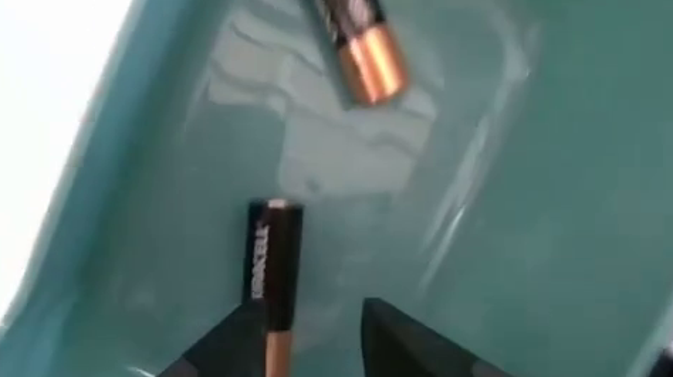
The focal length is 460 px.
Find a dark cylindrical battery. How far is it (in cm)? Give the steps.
Pixel: (364, 40)
Edges: (335, 48), (388, 27)
Size in the image = √((388 - 335)² + (48 - 27)²) = 57 px
True size ≈ 1.3 cm
Distance = focal length × true size / size in the image = 460 × 1.3 / 57 = 10.5 cm
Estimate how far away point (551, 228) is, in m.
0.11
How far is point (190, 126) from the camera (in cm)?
12.3
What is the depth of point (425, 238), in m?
0.13
